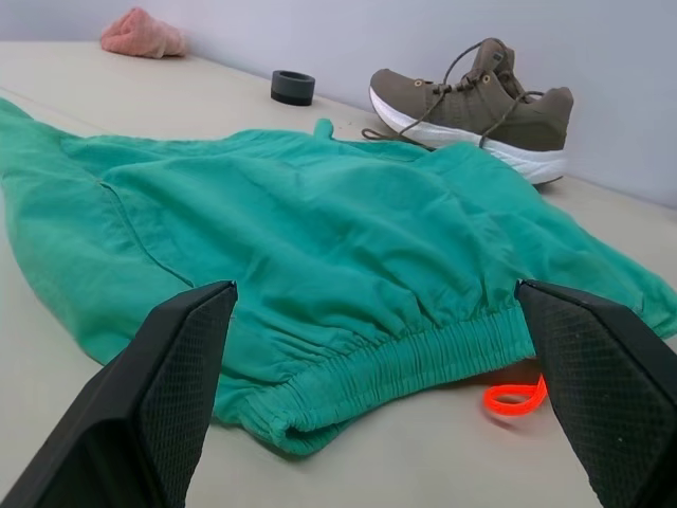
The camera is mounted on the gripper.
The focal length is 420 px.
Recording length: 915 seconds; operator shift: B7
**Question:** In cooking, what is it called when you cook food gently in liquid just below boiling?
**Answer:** Simmering

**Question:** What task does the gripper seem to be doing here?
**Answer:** Probably picking up or handling clothing

**Question:** In this picture, how far from the camera is the gathered waistband near (x=391, y=365)?
**Answer:** Looking through the camera, the gathered waistband near (x=391, y=365) is about 7.1 in away.

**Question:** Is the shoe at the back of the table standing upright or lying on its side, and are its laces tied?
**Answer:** The shoe is standing upright on its sole with its laces loose and untied.

**Question:** How much further away from here is the point at (x=269, y=309) than the point at (x=629, y=349)?
**Answer:** Compared with the point at (x=629, y=349), the point at (x=269, y=309) is farther from the lens by 4.7 in.

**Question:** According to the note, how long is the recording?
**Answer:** The recording is 915 seconds long.

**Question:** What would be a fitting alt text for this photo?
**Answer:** A green garment with an elastic edge lies on a pale table in front of a brown sneaker, between two black gripper fingers.

